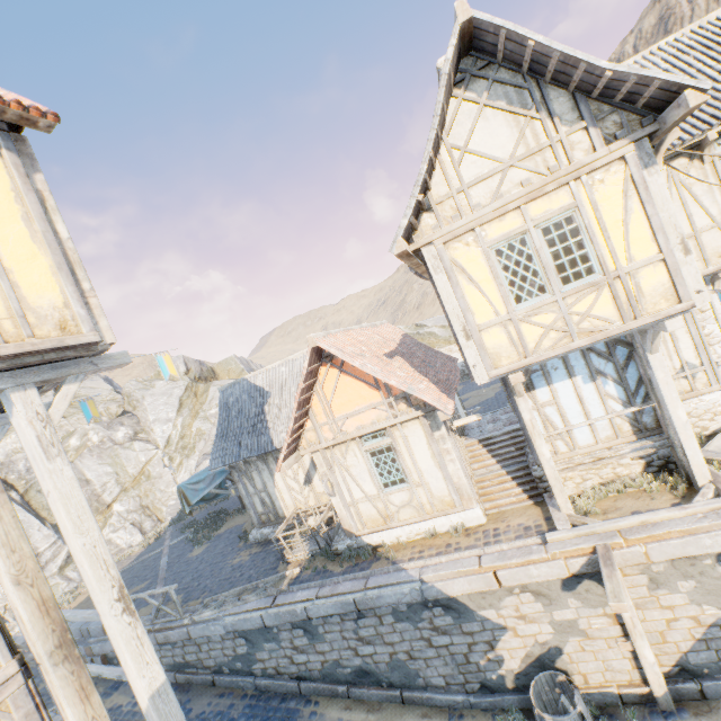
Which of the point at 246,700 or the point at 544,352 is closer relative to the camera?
the point at 544,352

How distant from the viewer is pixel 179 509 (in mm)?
24047

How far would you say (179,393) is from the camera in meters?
36.2

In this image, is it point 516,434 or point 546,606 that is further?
point 516,434

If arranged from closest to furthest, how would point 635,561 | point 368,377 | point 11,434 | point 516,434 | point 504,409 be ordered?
point 635,561
point 368,377
point 516,434
point 504,409
point 11,434

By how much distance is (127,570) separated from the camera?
17.7 metres

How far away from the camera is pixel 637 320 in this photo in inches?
254

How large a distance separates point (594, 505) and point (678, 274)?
17.7 feet

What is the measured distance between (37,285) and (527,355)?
7673 millimetres

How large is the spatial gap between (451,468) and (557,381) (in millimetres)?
3521

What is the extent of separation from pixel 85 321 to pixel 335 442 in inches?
278

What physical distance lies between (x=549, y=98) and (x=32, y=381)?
891 centimetres

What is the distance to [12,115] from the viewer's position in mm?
4445

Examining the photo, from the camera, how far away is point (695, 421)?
942 centimetres

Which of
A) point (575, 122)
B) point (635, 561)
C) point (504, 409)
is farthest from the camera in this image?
point (504, 409)

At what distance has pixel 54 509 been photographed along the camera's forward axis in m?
4.19

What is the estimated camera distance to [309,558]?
11336 mm

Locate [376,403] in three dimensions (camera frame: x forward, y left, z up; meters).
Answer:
(9.90, -0.45, -1.19)

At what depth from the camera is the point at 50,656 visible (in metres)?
3.65

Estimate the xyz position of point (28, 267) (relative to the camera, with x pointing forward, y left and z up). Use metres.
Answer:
(4.29, 3.94, 1.10)

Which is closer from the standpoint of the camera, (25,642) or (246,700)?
(25,642)

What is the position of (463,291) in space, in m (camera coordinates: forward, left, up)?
(7.25, -2.07, 1.39)

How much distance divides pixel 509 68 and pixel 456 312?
172 inches
